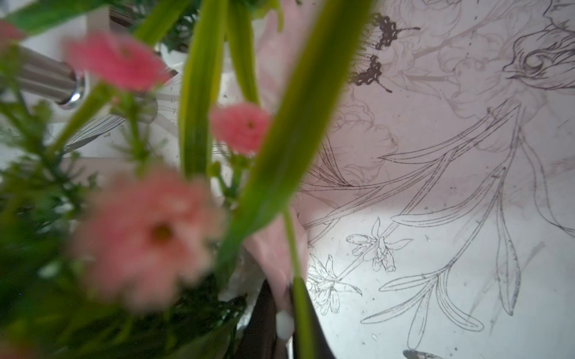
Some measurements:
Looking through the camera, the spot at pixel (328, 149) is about 17 centimetres away.
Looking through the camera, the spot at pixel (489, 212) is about 14 centimetres away.
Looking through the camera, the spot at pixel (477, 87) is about 14 centimetres away.
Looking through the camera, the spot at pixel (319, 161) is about 17 centimetres away.
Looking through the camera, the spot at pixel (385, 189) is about 16 centimetres away.
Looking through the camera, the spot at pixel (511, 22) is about 14 centimetres away.
